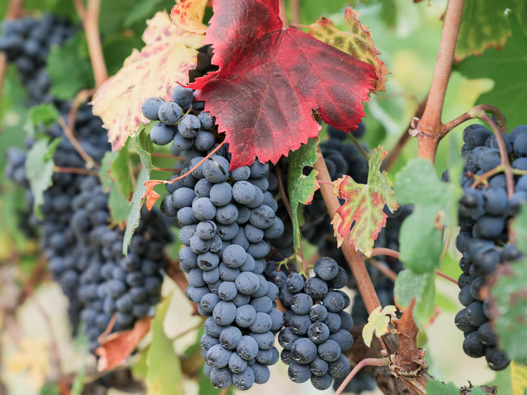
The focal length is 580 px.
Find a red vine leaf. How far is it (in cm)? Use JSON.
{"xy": [363, 206], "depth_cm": 34.3}
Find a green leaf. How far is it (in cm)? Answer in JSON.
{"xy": [301, 182], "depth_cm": 34.6}
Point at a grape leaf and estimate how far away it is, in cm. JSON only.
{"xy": [145, 77], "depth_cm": 37.8}
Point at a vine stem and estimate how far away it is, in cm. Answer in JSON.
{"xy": [288, 208], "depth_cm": 37.0}
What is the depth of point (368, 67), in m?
0.352
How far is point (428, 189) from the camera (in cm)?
29.0
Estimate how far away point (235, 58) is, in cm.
34.7
